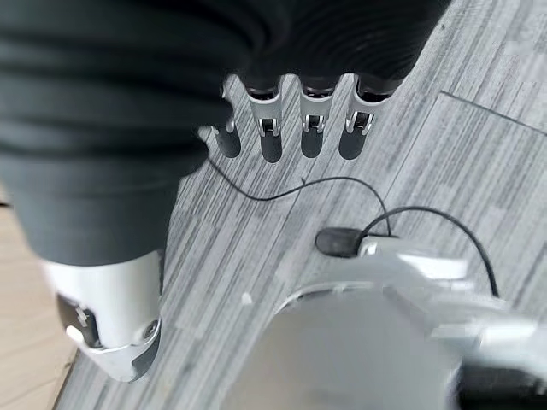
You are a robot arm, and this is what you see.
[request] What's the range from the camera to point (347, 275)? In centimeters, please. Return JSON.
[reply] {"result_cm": 16.9}
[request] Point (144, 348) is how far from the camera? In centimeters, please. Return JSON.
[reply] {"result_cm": 9.1}
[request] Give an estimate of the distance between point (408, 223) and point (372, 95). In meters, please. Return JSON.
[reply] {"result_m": 0.539}
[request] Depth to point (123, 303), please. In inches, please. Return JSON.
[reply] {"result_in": 2.9}
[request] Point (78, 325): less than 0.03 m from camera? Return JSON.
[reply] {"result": false}
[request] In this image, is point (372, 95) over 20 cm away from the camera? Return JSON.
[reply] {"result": false}
